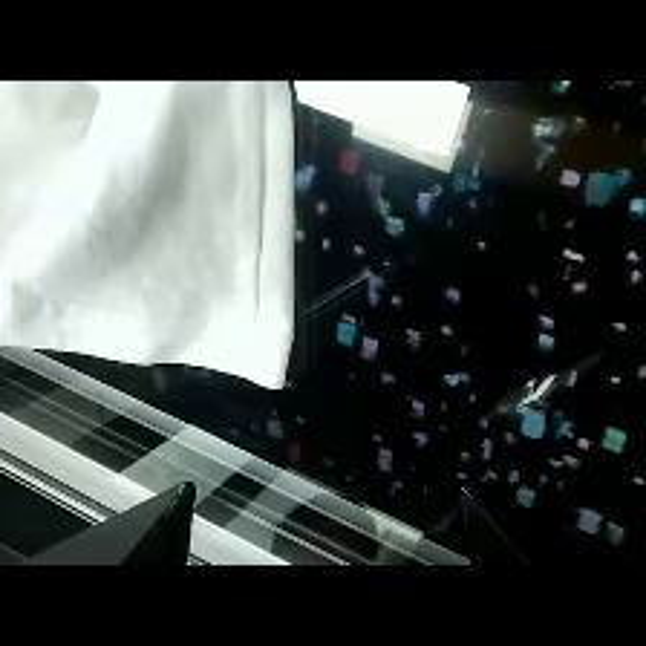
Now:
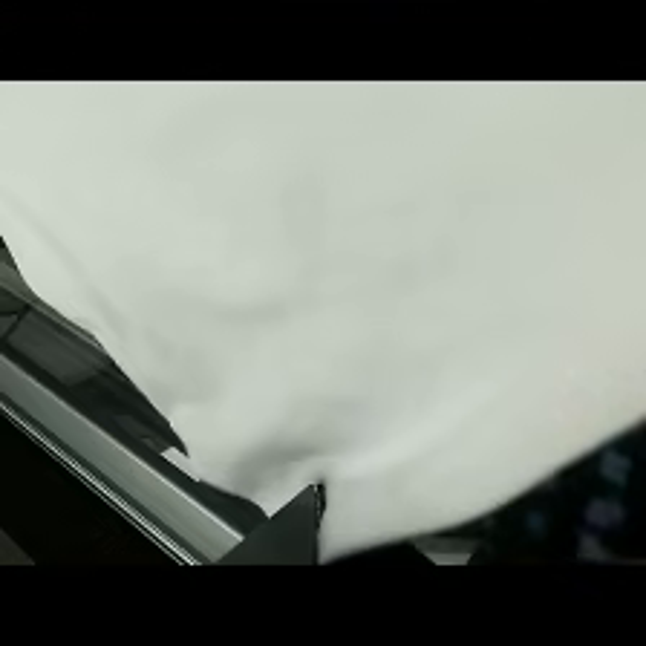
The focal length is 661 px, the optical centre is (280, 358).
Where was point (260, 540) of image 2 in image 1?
on the gripper
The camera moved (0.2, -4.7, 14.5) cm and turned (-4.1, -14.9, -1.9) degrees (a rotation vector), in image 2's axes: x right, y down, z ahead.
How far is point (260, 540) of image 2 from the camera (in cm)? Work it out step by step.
Match in image 1: it moves with the camera, so can't triangulate
Estimated depth: about 12.4 cm
